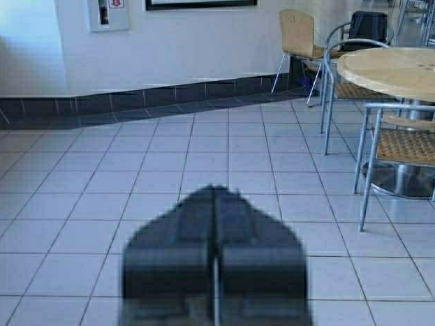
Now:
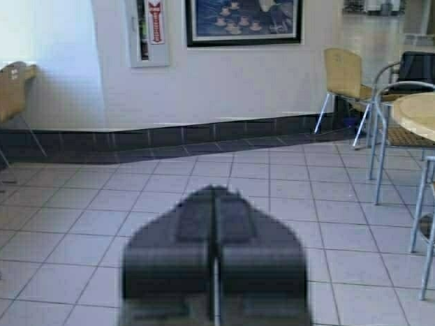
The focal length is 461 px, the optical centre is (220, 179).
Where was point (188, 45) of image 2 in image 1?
[147, 9]
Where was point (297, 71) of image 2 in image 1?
[252, 33]
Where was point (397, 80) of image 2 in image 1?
[347, 39]
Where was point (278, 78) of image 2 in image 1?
[234, 40]
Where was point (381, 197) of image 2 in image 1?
[330, 148]
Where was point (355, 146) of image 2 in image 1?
[308, 103]
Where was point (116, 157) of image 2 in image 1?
[80, 121]
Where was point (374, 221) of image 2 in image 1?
[323, 169]
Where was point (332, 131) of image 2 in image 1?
[287, 91]
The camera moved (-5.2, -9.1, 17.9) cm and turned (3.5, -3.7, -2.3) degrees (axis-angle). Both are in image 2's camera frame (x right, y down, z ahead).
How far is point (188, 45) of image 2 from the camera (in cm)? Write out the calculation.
In image 1: (147, 9)
Lens distortion: small
With the camera's turn undone = (147, 9) rotated by (-3.5, 3.7, 2.3) degrees = (185, 39)
Shift in y = 39 - 45 = -6 px, too small to triangulate
Depth ≈ 319.3 cm
